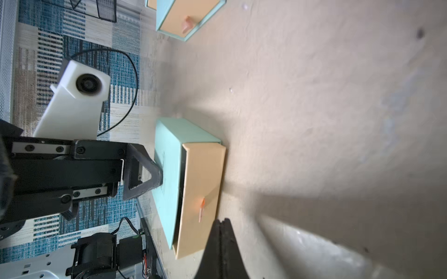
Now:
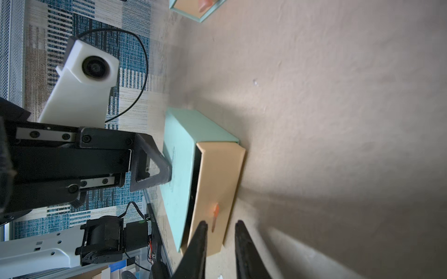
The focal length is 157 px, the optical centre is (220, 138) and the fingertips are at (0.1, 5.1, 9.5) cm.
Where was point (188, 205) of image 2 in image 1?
[177, 202]
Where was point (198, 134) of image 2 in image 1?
[184, 137]
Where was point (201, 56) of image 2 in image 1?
[186, 70]
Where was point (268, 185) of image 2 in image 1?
[245, 175]
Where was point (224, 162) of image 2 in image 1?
[207, 159]
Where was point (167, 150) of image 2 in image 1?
[158, 156]
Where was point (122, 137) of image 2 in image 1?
[115, 147]
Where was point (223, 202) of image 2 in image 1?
[209, 196]
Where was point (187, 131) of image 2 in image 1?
[174, 135]
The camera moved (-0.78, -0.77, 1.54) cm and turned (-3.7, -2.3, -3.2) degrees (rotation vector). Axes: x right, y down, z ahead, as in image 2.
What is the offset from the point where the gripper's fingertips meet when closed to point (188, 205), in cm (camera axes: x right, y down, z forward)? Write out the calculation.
Match in image 1: (177, 202)
Lens distortion: small
With the camera's turn undone = (177, 202) rotated by (3.7, 2.3, 3.2) degrees = (182, 188)
Disparity in y = 188 - 205 = -17 px
Pixels from centre = 188 - 138 = 50 px
Depth = (focal length * move down - pixels from centre * move ahead) / disparity = (157 * (-0.77) - 50 * 1.54) / (-17) = (-120.89 - 77) / (-17) = -197.89 / (-17) = 11.6 cm
Right of the camera: about -2.4 cm
Down from the camera: about 4.7 cm
Offset = (right, down, depth) - fingertips = (-2.4, 4.7, 11.6) - (0.1, 5.1, 9.5) = (-2.5, -0.4, 2.1) cm
Would the fingertips close on that exact spot? no
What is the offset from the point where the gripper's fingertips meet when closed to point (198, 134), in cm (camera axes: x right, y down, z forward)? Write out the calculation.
Match in image 1: (184, 137)
Lens distortion: small
With the camera's turn undone = (184, 137) rotated by (3.7, 2.3, 3.2) degrees = (191, 125)
Disparity in y = 125 - 134 = -9 px, too small to triangulate
Estimated depth: about 11.2 cm
Right of the camera = (x - centre x) * depth / focal length = (198 - 220) * 11.2 / 157 = -1.6 cm
Down from the camera = (y - centre y) * depth / focal length = (134 - 138) * 11.2 / 157 = -0.3 cm
Offset = (right, down, depth) - fingertips = (-1.6, -0.3, 11.2) - (0.1, 5.1, 9.5) = (-1.7, -5.4, 1.7) cm
Would the fingertips close on that exact spot? no
